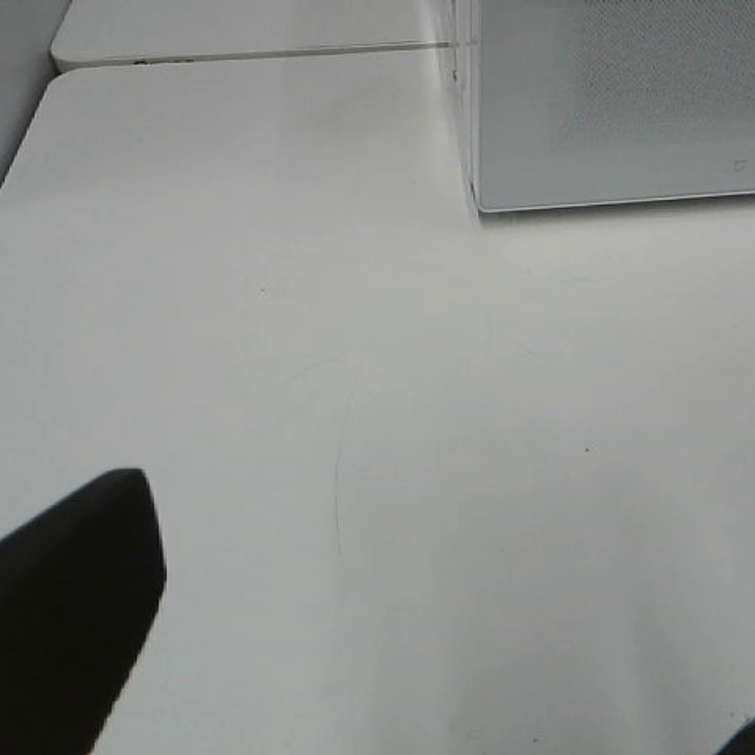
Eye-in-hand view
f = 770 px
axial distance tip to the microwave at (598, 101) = 386 mm
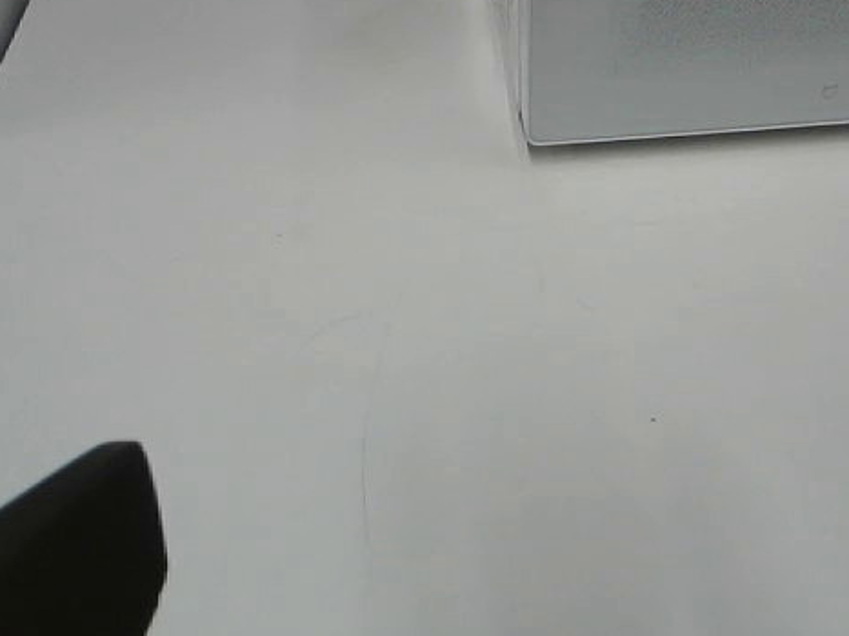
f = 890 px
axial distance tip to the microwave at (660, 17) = 372 mm
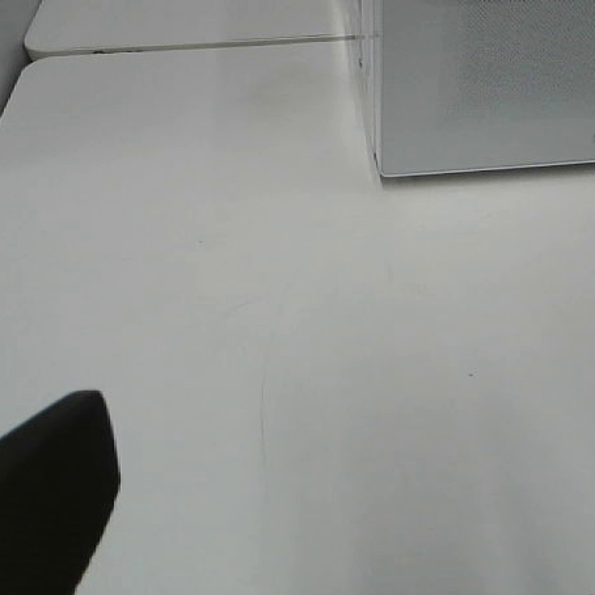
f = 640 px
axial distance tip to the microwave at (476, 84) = 372 mm
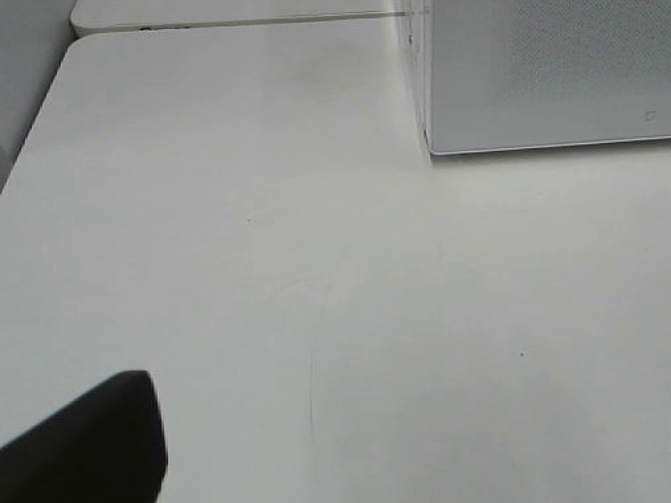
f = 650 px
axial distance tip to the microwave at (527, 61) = 385 mm
